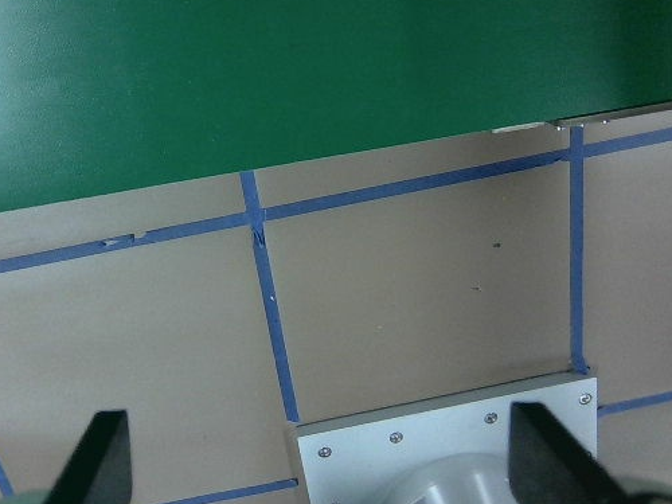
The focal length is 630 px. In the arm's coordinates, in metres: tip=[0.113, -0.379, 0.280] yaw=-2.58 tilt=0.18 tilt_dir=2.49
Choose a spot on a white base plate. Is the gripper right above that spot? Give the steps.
White base plate: at (444, 426)
Going straight down, the gripper lands at: (258, 163)
Error right in the picture ≈ 0.146 m
Error up in the picture ≈ -0.229 m
Picture right, in the arm's axes = (cos(yaw), sin(yaw)) = (cos(-2.58), sin(-2.58)) = (-0.846, -0.533)
Picture up, in the arm's axes = (-sin(yaw), cos(yaw)) = (0.533, -0.846)
Move = error right × picture right + error up × picture up = 0.146 × (-0.846, -0.533) + (-0.229) × (0.533, -0.846) = (-0.246, 0.116) m
Target = tip + move = (0.113, -0.379) + (-0.246, 0.116) = (-0.133, -0.263) m
Distance to move = √((-0.246)² + 0.116²) = 0.272 m
Lined up (within 0.02 m)? 0.272 ≥ 0.02, so no
